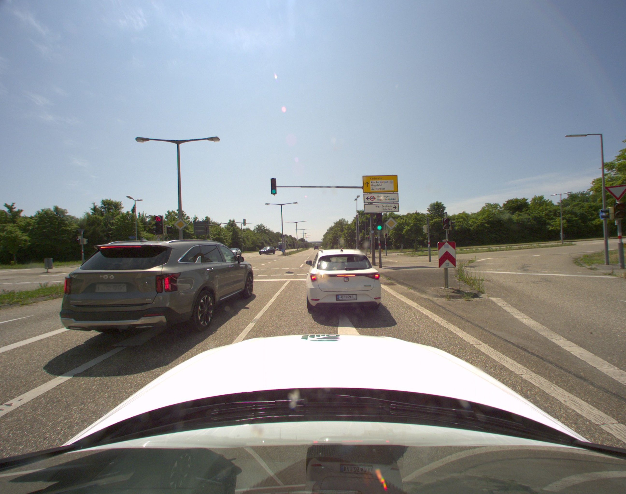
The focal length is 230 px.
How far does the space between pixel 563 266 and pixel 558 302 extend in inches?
445

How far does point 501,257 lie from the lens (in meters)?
20.2

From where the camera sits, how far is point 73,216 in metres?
47.8

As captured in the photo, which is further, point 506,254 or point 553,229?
point 553,229

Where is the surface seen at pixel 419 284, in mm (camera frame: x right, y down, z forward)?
(3480, 1292, 7975)

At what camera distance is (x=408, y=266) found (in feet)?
48.4

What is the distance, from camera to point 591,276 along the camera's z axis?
374 inches

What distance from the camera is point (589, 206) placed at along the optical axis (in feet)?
193

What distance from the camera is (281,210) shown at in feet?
134

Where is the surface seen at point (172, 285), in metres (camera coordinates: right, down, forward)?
(-2.26, 0.61, 3.65)

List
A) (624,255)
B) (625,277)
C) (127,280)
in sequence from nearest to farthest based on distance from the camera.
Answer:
(127,280)
(625,277)
(624,255)

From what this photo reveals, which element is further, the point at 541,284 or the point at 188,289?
the point at 541,284

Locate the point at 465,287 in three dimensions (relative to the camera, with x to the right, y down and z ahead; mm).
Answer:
(4340, 1213, 6859)

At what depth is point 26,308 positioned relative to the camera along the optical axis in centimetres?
624

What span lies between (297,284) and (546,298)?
7444mm

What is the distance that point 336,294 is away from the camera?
4959 millimetres

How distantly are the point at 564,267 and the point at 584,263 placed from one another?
2.38 m

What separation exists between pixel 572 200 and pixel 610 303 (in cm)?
9752

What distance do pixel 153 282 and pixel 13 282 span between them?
16092mm

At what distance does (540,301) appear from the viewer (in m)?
5.62

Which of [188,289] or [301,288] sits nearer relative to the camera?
[188,289]

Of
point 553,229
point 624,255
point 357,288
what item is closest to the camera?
point 357,288

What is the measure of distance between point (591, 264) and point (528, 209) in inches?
2390
